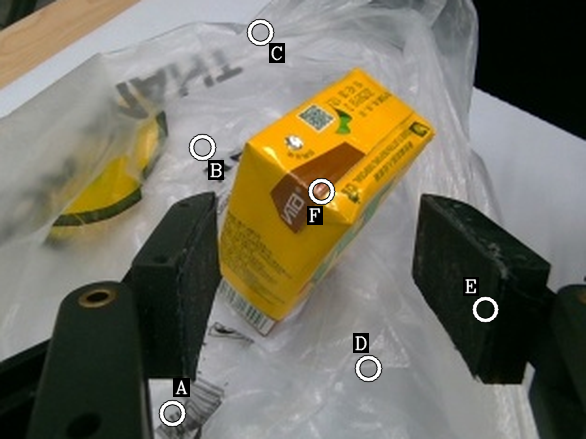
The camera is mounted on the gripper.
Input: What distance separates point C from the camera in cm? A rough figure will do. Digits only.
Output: 27
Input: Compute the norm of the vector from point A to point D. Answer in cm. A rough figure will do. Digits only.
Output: 10
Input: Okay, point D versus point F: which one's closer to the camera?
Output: point F
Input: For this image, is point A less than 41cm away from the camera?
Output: yes
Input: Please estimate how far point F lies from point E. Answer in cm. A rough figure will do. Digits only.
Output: 6
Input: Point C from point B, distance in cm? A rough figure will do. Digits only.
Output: 9
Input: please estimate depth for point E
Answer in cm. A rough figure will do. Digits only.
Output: 8
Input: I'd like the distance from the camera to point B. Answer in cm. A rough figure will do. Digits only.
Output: 25
